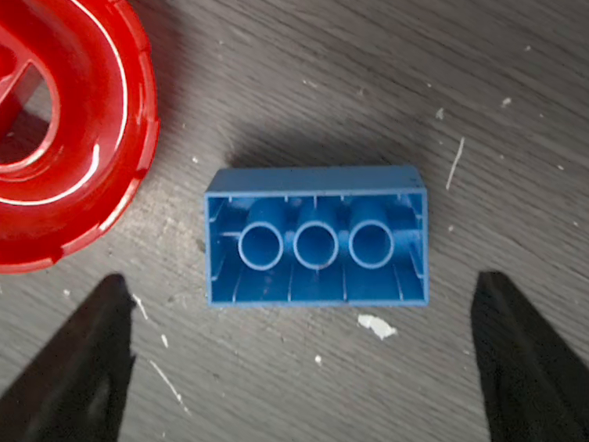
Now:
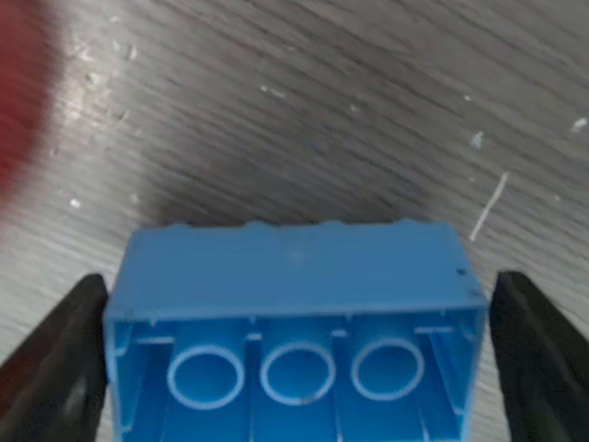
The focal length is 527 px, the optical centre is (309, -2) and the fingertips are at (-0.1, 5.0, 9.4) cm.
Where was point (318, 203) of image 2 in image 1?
[341, 159]
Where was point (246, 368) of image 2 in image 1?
[284, 240]
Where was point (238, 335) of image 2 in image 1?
[280, 214]
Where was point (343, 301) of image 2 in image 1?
[340, 188]
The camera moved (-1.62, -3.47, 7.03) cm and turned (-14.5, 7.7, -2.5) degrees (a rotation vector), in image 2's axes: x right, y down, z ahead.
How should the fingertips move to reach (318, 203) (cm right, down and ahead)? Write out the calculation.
In image 1: (341, 159)
Lens distortion: small
With the camera's turn undone = (341, 159) rotated by (14.5, -7.7, 2.5) degrees = (266, 21)
Parallax in y = 21 - 203 = -182 px
Pixels from centre = 21 - (-2) = 23 px
Depth = (focal length × move down - pixels from centre × move ahead) / parallax = (527 × (-3.47) - 23 × 7.03) / (-182) = (-1828.69 - 161.69) / (-182) = -1990.38 / (-182) = 10.9 cm
Right of the camera ≈ 0.2 cm
Down from the camera ≈ 4.0 cm
Offset = (right, down, depth) - fingertips = (0.2, 4.0, 10.9) - (-0.1, 5.0, 9.4) = (0.3, -1.0, 1.5) cm
Between the fingers? no
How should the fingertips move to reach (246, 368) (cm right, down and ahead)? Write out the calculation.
In image 1: (284, 240)
Lens distortion: small
With the camera's turn undone = (284, 240) rotated by (14.5, -7.7, 2.5) degrees = (209, 92)
Parallax in y = 92 - 368 = -276 px
Pixels from centre = 92 - (-2) = 94 px
Depth = (focal length × move down - pixels from centre × move ahead) / parallax = (527 × (-3.47) - 94 × 7.03) / (-276) = (-1828.69 - 660.82) / (-276) = -2489.51 / (-276) = 9.0 cm
Right of the camera ≈ -1.1 cm
Down from the camera ≈ 5.9 cm
Offset = (right, down, depth) - fingertips = (-1.1, 5.9, 9.0) - (-0.1, 5.0, 9.4) = (-1.0, 0.9, -0.4) cm
Between the fingers? yes
